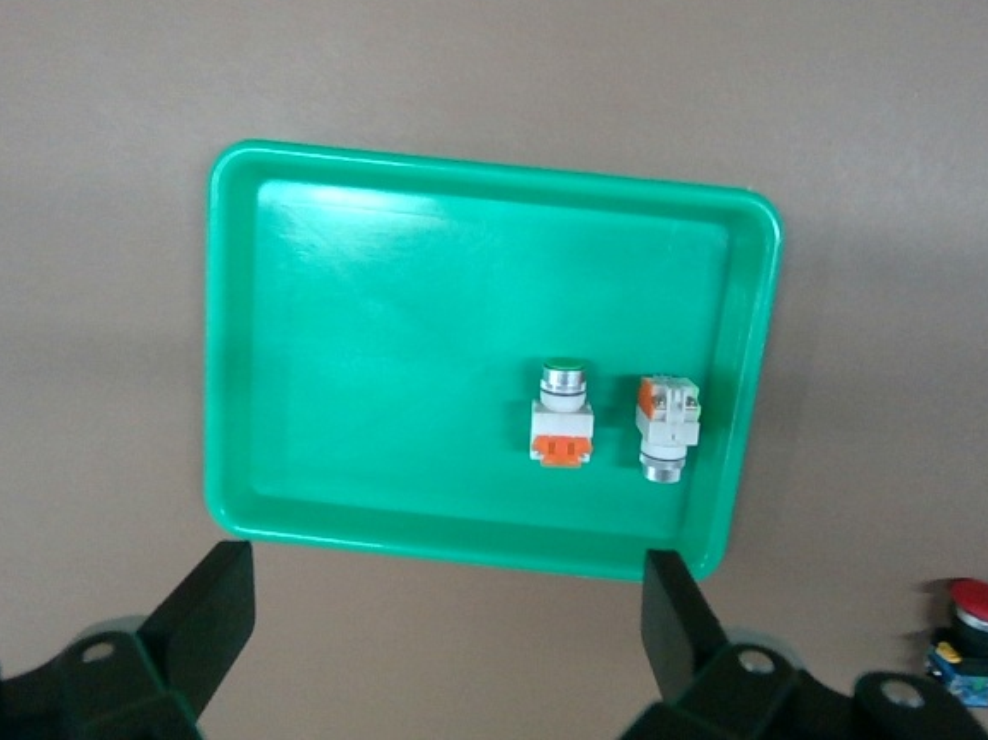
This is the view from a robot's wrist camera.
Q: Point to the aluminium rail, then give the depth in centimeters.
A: no aluminium rail in view
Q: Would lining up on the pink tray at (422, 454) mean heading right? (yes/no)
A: not in the image
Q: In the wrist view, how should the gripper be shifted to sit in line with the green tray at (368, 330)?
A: left 6.9 cm and up 4.3 cm
